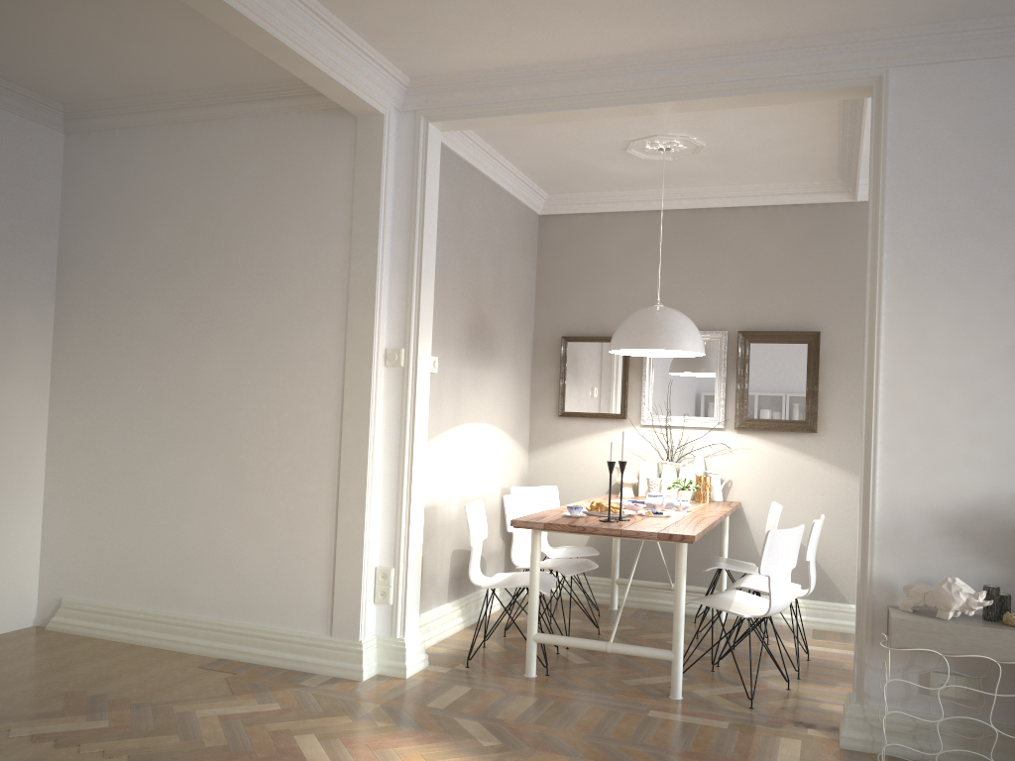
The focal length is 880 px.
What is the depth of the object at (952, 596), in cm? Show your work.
Opposite edges: (899, 608), (985, 592)
Real size ≈ 31.3 cm
Size in pixels = √((985 - 899)² + (608 - 592)²) = 87 px
Distance from the camera = focal length × real size / size in pixels = 880 × 31.3 / 87 = 316.6 cm
